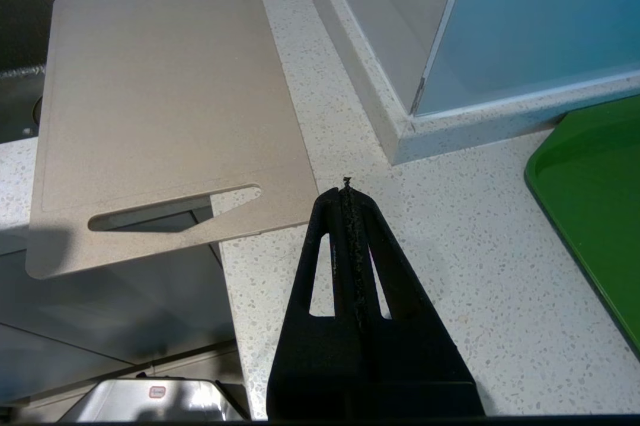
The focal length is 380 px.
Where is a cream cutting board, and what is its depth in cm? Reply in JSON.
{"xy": [163, 118], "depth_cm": 39.7}
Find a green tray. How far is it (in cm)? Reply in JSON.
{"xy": [627, 207], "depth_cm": 35.1}
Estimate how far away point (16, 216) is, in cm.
34.8
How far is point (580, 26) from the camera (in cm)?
29.9
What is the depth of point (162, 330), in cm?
78.2
